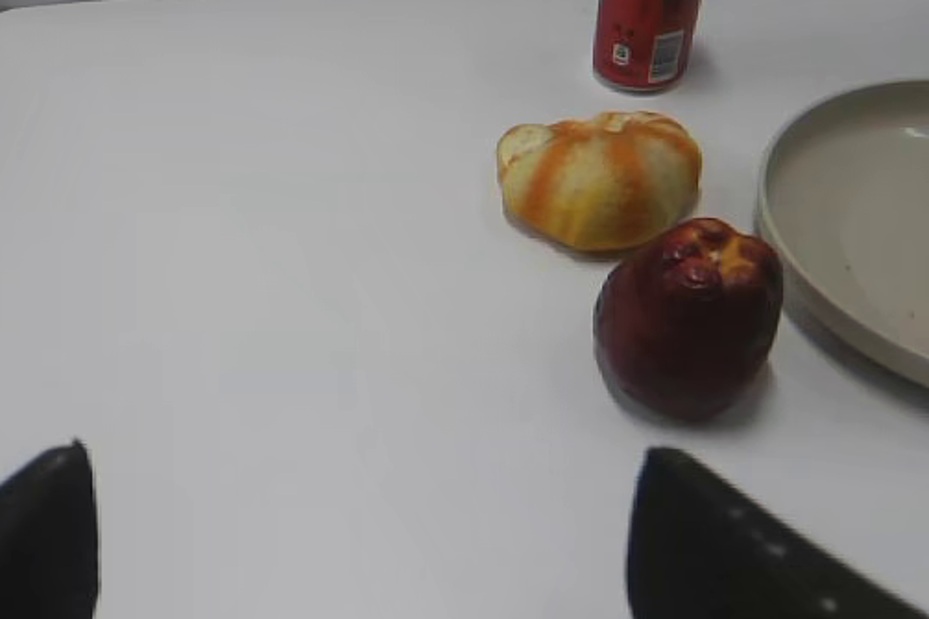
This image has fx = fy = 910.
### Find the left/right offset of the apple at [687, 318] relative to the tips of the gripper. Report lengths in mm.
130 millimeters right.

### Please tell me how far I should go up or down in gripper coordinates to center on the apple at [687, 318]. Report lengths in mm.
70 millimeters down.

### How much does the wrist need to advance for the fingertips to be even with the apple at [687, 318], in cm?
Roughly 21.9 centimeters.

